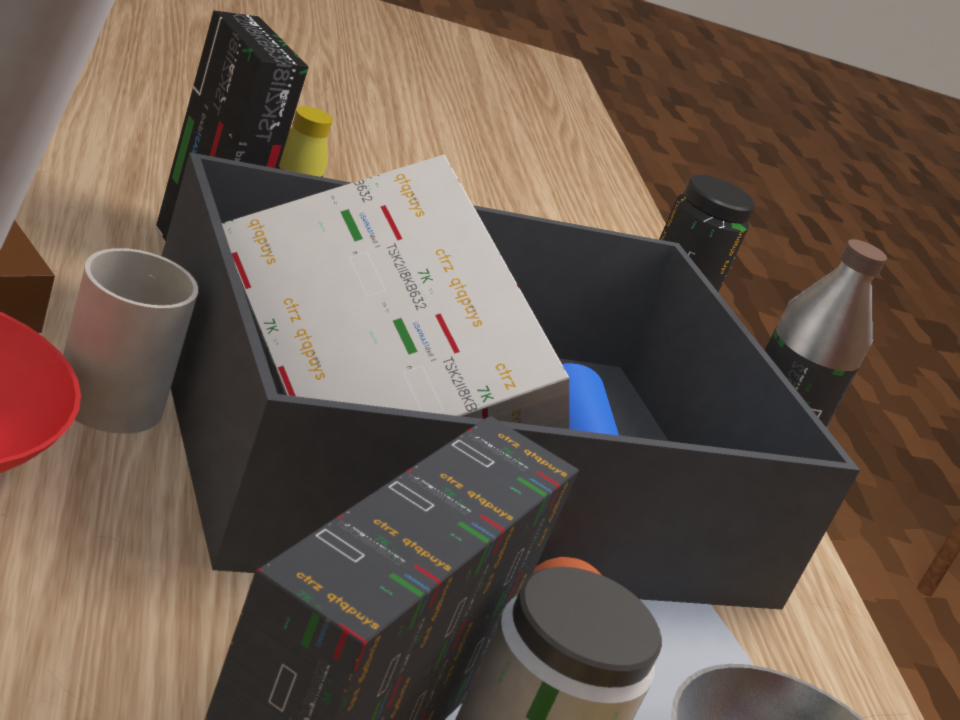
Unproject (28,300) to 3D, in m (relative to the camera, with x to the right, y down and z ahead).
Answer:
(-0.296, -0.039, 1.000)

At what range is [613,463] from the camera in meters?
0.92

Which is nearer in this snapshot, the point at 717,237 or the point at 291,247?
the point at 291,247

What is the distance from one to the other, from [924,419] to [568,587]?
255.9 centimetres

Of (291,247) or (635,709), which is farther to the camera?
(291,247)

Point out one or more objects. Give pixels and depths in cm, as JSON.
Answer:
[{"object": "mug", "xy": [128, 337], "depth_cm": 91.9}, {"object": "box", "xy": [396, 589], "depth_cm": 65.9}]

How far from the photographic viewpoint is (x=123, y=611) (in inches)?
32.25

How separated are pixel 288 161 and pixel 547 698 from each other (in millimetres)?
602

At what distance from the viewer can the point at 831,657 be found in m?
1.01

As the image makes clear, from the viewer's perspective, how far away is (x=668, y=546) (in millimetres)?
973

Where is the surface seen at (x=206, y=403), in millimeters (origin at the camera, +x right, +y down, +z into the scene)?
(-167, 27, 930)

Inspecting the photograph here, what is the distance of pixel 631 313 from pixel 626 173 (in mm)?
484

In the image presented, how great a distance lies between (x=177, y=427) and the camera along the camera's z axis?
3.222 ft

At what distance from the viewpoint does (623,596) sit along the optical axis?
78.5cm

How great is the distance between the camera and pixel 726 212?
1248 millimetres

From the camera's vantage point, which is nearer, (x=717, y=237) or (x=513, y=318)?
(x=513, y=318)

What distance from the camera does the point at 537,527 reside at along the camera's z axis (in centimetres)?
78.3

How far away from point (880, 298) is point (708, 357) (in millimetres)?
2682
